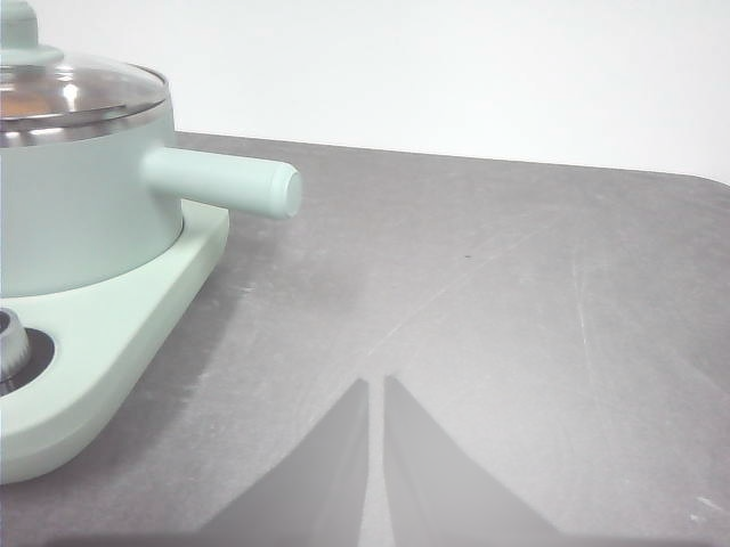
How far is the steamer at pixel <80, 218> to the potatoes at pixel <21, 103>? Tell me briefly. Roughly 0.059 m in a straight line.
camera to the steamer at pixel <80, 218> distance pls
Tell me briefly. About 0.265 m.
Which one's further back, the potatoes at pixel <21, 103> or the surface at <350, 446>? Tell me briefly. The potatoes at pixel <21, 103> is further.
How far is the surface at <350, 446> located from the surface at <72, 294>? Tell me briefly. That's roughly 0.244 m.
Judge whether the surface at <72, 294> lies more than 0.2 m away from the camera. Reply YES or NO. YES
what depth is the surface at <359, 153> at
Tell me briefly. Estimated at 0.697 m.
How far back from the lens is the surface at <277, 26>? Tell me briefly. The camera is 0.654 m from the surface at <277, 26>.
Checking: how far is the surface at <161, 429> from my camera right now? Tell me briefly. Close to 0.272 m.
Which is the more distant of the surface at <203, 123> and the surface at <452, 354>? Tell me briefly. It's the surface at <203, 123>.
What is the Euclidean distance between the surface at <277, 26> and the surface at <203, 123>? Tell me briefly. Around 0.169 m.
